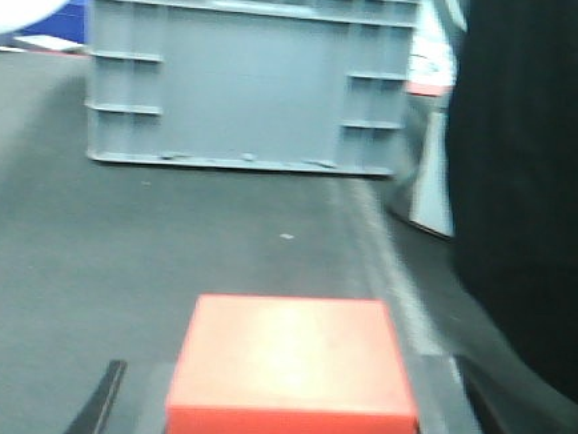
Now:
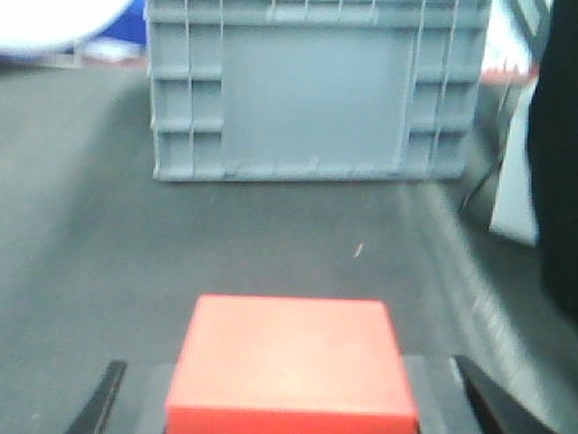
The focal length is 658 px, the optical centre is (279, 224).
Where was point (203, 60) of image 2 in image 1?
[141, 43]
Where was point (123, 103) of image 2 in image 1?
[63, 87]
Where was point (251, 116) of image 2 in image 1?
[188, 102]
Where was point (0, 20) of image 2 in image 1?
out of view
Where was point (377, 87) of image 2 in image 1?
[313, 80]
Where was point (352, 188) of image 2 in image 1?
[285, 178]
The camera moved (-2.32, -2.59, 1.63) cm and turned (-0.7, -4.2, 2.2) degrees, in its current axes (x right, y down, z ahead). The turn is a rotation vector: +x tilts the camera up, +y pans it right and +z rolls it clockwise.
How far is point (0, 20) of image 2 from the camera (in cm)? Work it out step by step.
Same point in image 1: out of view, so can't triangulate
Depth by eye ≈ 116.3 cm
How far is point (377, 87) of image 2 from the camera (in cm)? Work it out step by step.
Same point in image 1: (313, 80)
Lens distortion: small
Without the rotation = (313, 80) rotated by (0.7, 4.2, -2.2) degrees = (356, 68)
Shift in x = 356 - 377 = -21 px
Pixels from centre = 356 - 279 = 77 px
Depth = (focal length × move right - pixels from centre × move ahead) / shift = (658 × (-2.32) - 77 × 1.63) / (-21) = (-1526.56 - 125.51) / (-21) = -1652.07 / (-21) = 78.7 cm
